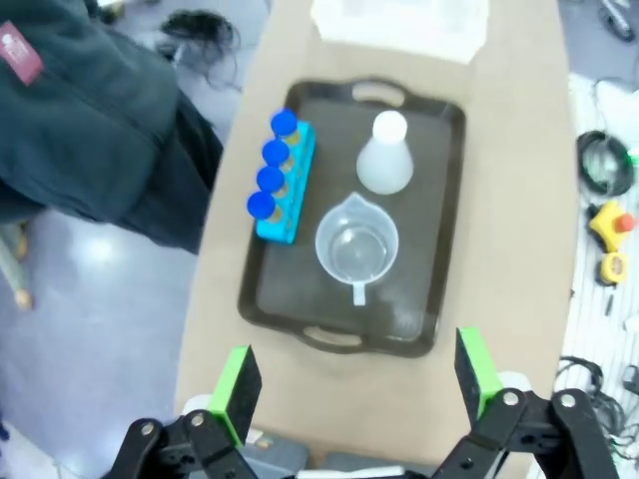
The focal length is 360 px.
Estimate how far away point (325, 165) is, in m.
0.551
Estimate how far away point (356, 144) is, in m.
0.550
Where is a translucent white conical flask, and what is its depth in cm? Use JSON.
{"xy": [384, 162], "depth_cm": 44.7}
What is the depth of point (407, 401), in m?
0.492
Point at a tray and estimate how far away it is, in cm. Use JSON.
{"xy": [290, 294], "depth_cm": 53.2}
